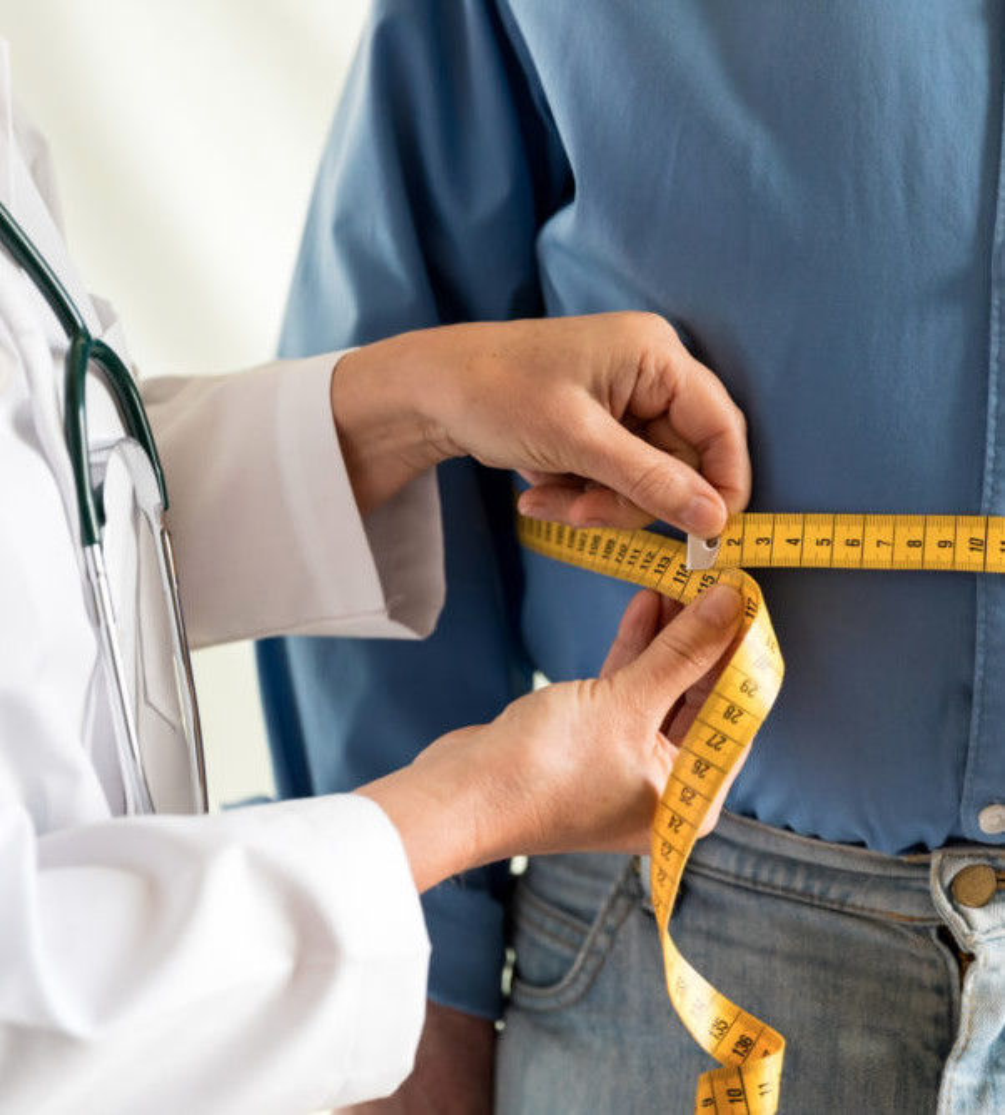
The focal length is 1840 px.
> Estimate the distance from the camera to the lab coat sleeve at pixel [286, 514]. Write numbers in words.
Sixty-three centimetres.
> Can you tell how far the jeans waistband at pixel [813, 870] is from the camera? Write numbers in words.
Fifty-eight centimetres.
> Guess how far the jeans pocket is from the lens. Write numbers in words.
Sixty-four centimetres.
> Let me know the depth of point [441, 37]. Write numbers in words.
Sixty-three centimetres.
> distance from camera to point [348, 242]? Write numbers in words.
Sixty-five centimetres.
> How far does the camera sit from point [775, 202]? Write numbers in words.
Fifty-five centimetres.
